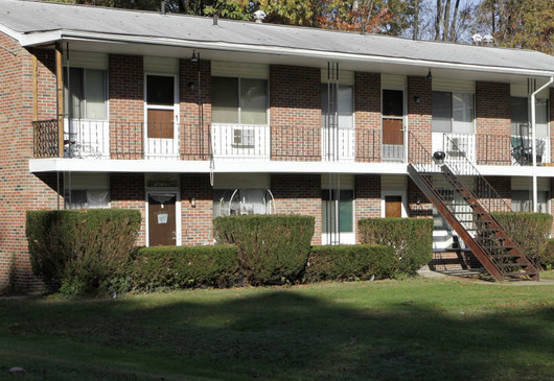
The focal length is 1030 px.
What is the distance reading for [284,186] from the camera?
25.8 metres

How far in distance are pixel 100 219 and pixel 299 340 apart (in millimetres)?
7357

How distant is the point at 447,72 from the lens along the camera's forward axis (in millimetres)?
28037

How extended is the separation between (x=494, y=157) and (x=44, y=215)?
1382 centimetres

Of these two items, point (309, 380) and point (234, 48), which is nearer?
point (309, 380)

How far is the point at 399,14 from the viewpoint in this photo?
4560 cm

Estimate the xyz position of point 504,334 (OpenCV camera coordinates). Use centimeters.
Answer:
(307, 195, 1380)

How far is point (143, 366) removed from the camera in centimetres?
1163

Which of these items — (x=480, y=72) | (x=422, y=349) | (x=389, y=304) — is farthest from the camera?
(x=480, y=72)

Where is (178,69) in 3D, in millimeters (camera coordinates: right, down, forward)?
(-2296, -2829, 24021)

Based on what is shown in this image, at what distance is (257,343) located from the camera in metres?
13.6

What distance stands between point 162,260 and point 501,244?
8753 mm

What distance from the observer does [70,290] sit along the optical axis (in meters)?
20.2

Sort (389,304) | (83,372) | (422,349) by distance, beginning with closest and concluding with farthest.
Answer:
(83,372)
(422,349)
(389,304)

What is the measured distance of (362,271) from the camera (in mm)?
23895

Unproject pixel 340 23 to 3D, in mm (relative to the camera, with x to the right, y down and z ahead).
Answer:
(2412, -6382, 38919)

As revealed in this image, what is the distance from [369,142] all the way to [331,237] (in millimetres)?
2704

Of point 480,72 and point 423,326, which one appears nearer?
point 423,326

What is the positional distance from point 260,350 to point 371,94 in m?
15.1

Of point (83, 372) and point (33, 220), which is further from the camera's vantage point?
point (33, 220)

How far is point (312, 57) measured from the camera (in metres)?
24.4

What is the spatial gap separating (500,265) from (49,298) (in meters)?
10.6

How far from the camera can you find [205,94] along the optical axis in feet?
79.5
